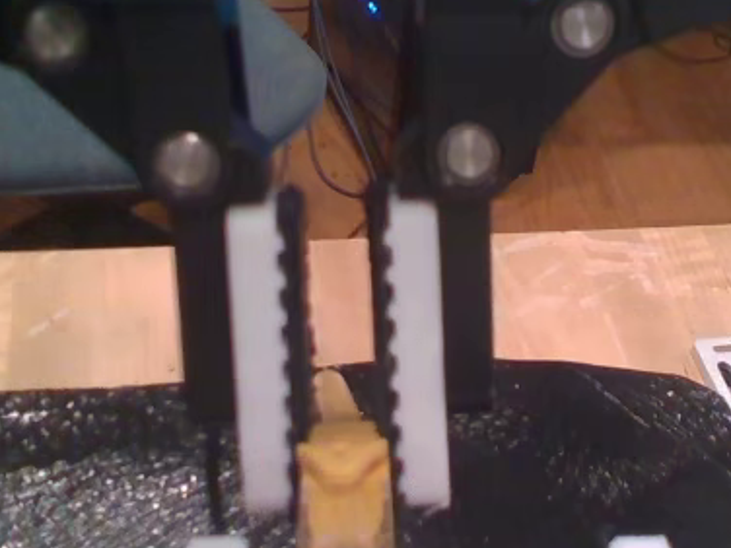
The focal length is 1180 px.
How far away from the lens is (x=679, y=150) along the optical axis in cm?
215.9

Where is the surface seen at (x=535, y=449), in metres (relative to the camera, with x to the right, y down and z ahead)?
(0.077, 0.080, 0.533)

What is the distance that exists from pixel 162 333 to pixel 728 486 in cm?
32.3

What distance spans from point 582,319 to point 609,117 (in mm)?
1569

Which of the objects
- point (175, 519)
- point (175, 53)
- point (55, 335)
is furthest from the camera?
point (55, 335)

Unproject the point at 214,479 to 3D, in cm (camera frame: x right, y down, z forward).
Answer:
(-6.3, 8.6, 50.2)

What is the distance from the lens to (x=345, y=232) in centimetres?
187.6

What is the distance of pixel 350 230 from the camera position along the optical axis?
1.88 m

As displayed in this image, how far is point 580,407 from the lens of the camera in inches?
21.97

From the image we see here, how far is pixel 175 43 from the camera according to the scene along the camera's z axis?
5.66 inches

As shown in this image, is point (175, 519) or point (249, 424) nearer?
point (249, 424)

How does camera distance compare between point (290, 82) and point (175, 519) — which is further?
point (290, 82)

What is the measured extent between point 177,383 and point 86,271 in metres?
0.19

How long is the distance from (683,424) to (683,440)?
1.0 centimetres

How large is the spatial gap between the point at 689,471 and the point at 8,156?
83.7cm

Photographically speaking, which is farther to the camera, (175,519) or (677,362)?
(677,362)

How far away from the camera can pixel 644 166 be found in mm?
2114

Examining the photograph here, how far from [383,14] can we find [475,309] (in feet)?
5.69

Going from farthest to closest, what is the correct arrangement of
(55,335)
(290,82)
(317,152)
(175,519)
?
1. (317,152)
2. (290,82)
3. (55,335)
4. (175,519)

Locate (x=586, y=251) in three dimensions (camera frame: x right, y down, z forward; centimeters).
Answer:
(14.3, -1.5, 76.1)

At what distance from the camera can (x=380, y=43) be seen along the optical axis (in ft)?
6.18

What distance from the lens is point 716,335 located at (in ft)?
2.33

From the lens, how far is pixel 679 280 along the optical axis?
0.75 m
